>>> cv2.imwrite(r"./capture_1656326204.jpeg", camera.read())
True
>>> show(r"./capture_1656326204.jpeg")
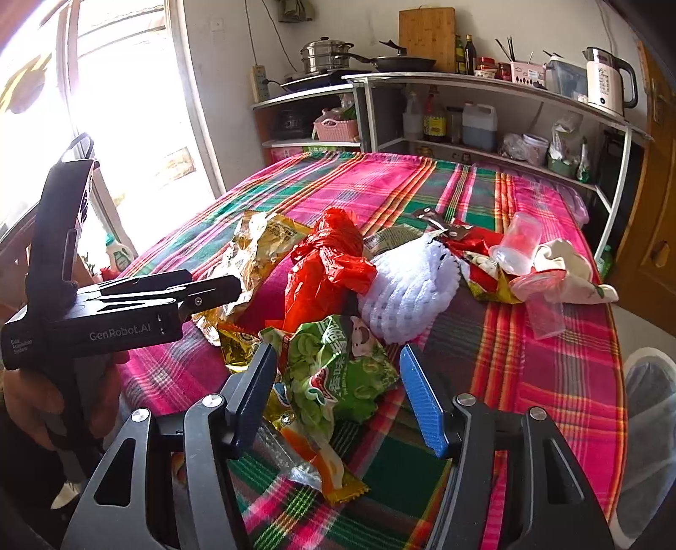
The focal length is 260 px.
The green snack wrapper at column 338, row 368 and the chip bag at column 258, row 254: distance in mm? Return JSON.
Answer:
{"estimate_mm": 129}
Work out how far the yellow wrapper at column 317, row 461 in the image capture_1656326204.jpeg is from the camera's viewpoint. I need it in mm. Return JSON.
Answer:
{"estimate_mm": 100}
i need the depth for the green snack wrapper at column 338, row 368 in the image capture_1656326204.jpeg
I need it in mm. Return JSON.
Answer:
{"estimate_mm": 122}
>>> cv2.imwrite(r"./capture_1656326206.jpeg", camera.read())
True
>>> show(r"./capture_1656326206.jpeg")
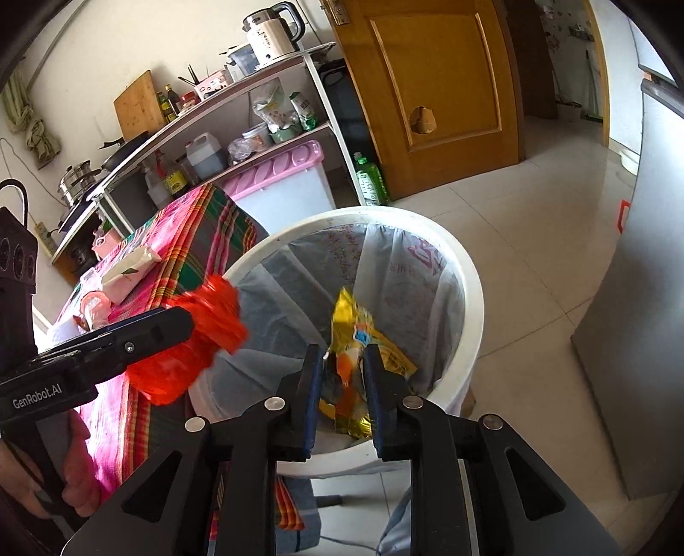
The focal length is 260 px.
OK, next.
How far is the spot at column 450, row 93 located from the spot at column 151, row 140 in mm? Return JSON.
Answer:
{"estimate_mm": 1138}
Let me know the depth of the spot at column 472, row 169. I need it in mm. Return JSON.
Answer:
{"estimate_mm": 1004}
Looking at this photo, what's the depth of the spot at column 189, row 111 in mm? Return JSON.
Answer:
{"estimate_mm": 609}
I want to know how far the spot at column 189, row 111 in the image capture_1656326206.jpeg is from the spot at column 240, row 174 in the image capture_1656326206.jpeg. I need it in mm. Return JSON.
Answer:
{"estimate_mm": 481}
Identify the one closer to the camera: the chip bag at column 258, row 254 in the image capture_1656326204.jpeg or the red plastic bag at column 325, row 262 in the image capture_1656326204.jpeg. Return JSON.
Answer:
{"estimate": "red plastic bag"}
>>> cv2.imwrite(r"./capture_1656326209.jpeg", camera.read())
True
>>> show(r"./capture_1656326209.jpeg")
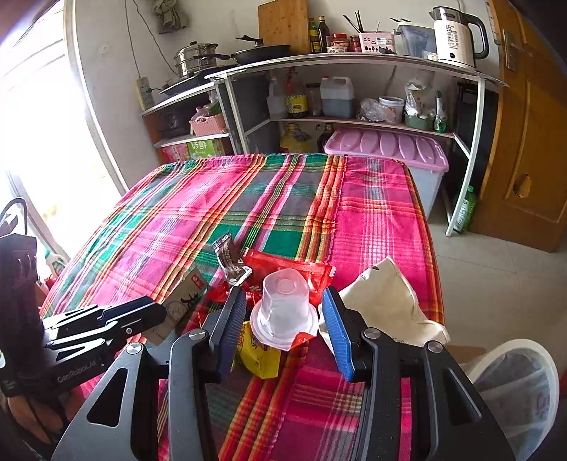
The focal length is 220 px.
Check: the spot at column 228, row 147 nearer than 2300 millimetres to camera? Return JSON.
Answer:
{"estimate": true}
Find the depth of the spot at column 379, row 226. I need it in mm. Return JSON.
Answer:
{"estimate_mm": 213}
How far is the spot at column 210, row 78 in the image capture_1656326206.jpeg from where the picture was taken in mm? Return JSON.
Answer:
{"estimate_mm": 679}
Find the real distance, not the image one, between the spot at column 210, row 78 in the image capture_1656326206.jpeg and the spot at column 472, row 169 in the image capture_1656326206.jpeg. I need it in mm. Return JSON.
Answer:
{"estimate_mm": 1180}
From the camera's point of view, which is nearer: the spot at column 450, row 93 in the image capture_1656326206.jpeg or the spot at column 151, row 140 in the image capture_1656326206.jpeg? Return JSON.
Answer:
{"estimate": "spot at column 151, row 140 in the image capture_1656326206.jpeg"}
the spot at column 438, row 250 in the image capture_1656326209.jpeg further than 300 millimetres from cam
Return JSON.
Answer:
{"estimate": true}
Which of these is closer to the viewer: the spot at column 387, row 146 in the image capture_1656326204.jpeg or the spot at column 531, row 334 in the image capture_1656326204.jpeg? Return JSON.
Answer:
{"estimate": "spot at column 531, row 334 in the image capture_1656326204.jpeg"}
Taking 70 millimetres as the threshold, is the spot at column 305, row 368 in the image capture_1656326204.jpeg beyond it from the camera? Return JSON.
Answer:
{"estimate": true}
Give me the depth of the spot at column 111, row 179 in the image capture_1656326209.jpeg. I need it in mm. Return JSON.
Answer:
{"estimate_mm": 1024}
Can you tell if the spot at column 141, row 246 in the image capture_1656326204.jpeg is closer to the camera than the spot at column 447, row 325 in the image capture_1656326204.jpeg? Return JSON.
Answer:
{"estimate": false}
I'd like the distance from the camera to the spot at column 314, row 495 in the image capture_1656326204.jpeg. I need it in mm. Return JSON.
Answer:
{"estimate_mm": 100}
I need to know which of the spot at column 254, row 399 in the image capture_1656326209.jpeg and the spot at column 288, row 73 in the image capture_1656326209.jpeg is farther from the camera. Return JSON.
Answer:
{"estimate": "spot at column 288, row 73 in the image capture_1656326209.jpeg"}
